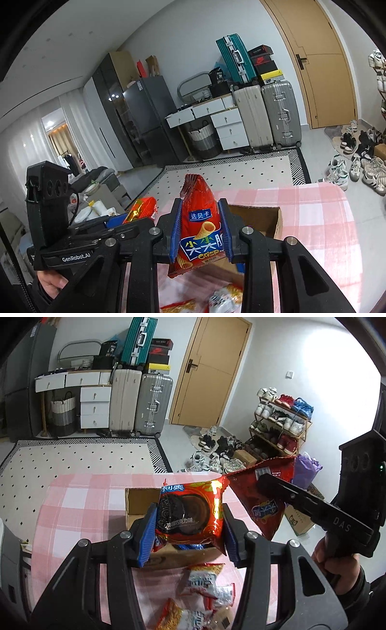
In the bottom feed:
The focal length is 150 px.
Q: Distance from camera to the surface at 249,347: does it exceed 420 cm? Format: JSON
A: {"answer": false}
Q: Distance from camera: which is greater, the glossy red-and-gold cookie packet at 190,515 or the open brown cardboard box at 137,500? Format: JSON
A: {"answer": "open brown cardboard box"}
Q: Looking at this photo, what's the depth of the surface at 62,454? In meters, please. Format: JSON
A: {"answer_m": 1.272}
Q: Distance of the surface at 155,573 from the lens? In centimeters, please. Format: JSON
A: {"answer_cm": 31.2}
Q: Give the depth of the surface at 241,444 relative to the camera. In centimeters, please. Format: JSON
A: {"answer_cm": 234.2}
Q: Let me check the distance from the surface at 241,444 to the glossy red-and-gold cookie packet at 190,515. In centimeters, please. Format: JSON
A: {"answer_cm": 244.2}
